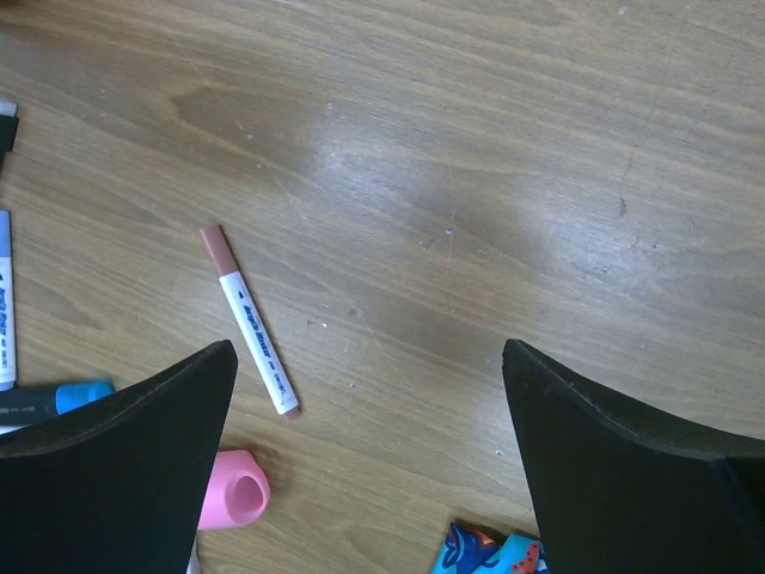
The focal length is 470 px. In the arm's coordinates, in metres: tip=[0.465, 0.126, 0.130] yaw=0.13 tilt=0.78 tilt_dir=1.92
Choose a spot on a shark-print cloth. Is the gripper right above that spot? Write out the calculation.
Shark-print cloth: pixel (469, 553)
Spot straight below the gripper: (418, 302)
Offset right in the image ≈ 0.030 m
Offset up in the image ≈ -0.134 m
Image right, in the arm's axes = (cos(yaw), sin(yaw)) = (cos(0.13), sin(0.13)) = (0.992, 0.130)
Image up, in the arm's axes = (-sin(yaw), cos(yaw)) = (-0.130, 0.992)
Move = offset right × image right + offset up × image up = 0.030 × (0.992, 0.130) + (-0.134) × (-0.130, 0.992) = (0.047, -0.129) m
Goal = tip + move = (0.465, 0.126) + (0.047, -0.129) = (0.512, -0.003) m
Distance to move = √(0.047² + (-0.129)²) = 0.137 m
Lined up (within 0.02 m)? 0.137 ≥ 0.02, so no
